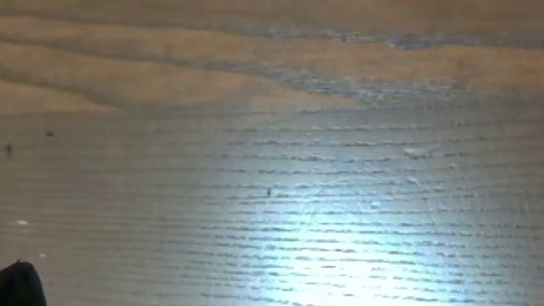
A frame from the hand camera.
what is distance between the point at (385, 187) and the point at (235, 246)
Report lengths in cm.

6.8

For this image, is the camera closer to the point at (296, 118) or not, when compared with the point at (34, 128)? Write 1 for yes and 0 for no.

1

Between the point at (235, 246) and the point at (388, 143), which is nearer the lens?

point at (388, 143)

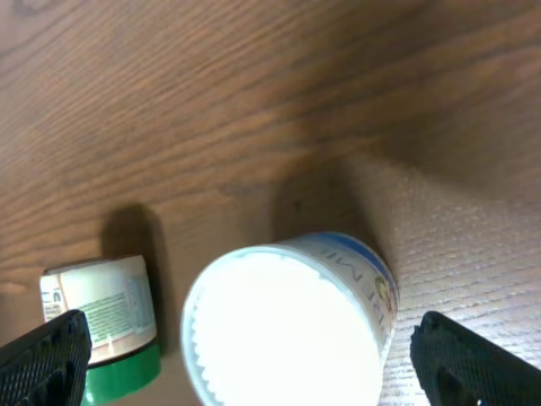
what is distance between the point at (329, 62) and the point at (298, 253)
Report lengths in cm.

12.5

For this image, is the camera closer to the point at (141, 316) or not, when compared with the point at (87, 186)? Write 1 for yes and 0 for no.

1

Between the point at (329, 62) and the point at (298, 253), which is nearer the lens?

point at (298, 253)

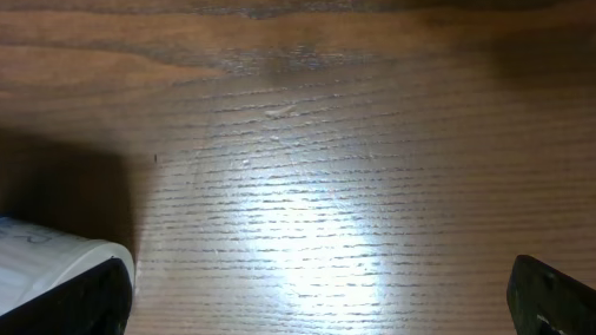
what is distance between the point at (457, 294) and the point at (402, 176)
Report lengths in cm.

6.4

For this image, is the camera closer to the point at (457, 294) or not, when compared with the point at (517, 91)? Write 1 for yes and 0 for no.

0

